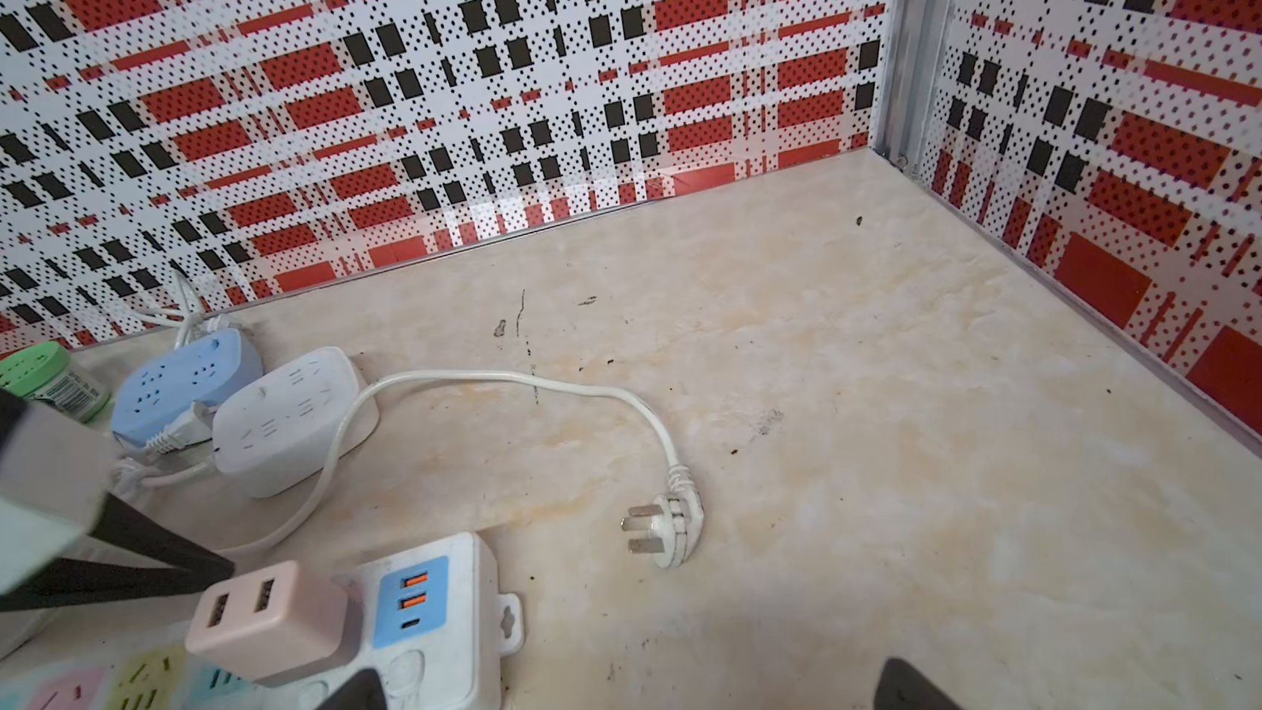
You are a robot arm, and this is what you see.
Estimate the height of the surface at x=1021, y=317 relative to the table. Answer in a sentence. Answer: Its height is 0.0 cm.
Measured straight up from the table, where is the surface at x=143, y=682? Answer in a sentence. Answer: Its height is 3.0 cm.
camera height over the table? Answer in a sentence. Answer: It's 22.6 cm up.
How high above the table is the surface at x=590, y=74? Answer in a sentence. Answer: Its height is 10.2 cm.
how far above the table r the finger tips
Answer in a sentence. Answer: The drop is 12.5 cm.
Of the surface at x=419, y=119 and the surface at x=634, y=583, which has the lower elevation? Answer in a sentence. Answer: The surface at x=634, y=583 is lower.
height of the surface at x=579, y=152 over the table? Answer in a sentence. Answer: Its height is 3.8 cm.
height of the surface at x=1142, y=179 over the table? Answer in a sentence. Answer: It's 3.8 cm up.
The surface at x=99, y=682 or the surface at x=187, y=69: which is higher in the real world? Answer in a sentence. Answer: It's the surface at x=187, y=69.
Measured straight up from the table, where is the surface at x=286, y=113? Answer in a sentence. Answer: Its height is 13.6 cm.
